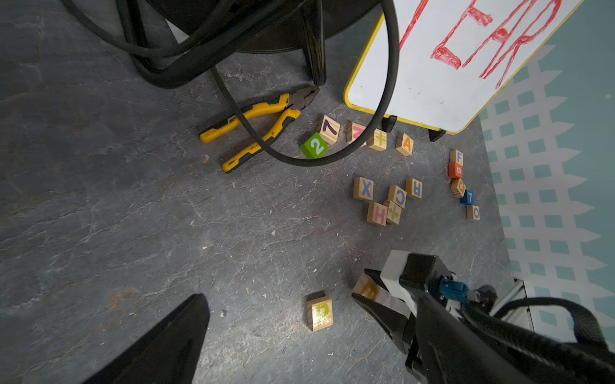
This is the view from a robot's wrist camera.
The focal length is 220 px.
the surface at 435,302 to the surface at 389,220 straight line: 11.0 in
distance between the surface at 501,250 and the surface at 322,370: 22.7 in
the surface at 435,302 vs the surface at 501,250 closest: the surface at 435,302
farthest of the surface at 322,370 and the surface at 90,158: the surface at 322,370
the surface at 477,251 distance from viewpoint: 19.8 in
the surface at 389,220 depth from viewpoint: 13.9 in
